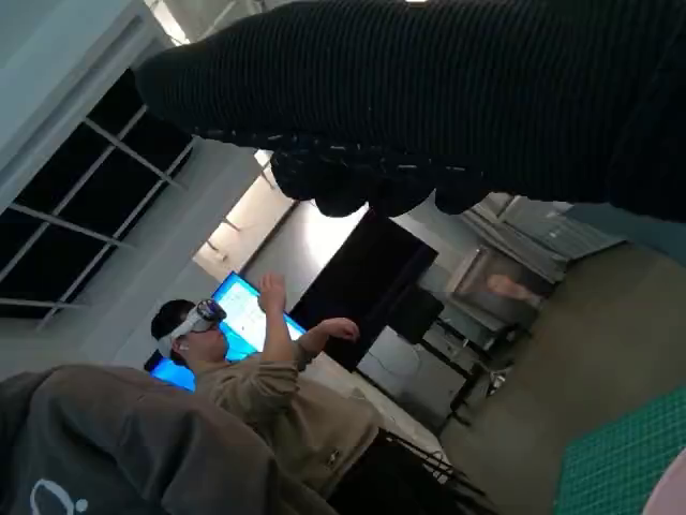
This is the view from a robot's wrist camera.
Q: From where this photo was taken, how far away is the surface at (339, 455)? Tell me briefly.
A: 1.050 m, roughly.
Q: Less than 2 m from the camera: is that where the headset is? If it isn't there, say can't see it.
A: Yes
